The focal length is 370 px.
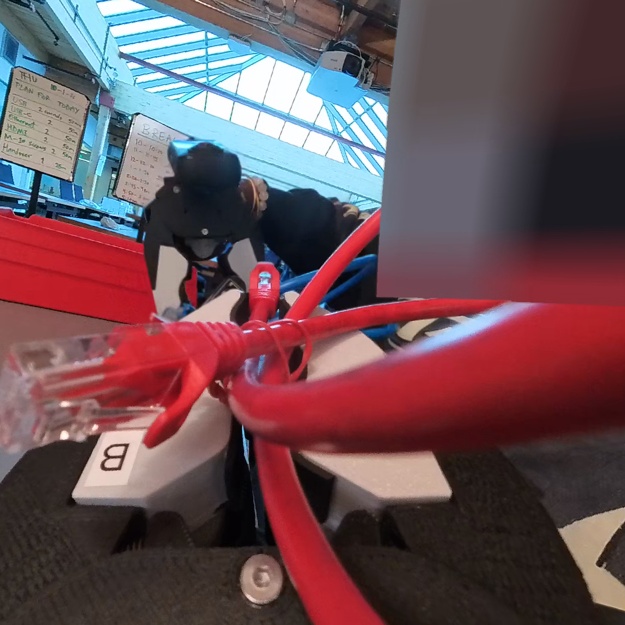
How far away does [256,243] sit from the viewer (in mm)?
343

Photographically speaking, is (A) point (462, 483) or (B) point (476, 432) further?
(A) point (462, 483)

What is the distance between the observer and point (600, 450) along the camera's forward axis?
0.163m

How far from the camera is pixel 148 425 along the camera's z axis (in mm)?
64

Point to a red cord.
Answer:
(421, 379)

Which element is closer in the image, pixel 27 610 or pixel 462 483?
pixel 27 610

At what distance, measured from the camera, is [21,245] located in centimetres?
40.9

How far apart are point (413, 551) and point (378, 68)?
15.970 ft

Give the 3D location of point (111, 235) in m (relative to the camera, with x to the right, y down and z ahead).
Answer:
(-0.322, -0.122, 0.557)

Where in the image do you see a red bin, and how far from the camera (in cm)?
(48, 263), 42.0 cm

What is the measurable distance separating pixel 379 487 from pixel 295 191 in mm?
419

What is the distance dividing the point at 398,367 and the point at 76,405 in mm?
47

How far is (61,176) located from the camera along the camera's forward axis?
130.6 cm

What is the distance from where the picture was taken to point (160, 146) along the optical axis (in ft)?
4.620

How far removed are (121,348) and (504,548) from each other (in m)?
0.067

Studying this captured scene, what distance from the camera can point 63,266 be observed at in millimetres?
425

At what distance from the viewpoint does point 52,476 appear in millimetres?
60

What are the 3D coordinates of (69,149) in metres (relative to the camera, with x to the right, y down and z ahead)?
(-0.917, -0.613, 1.306)
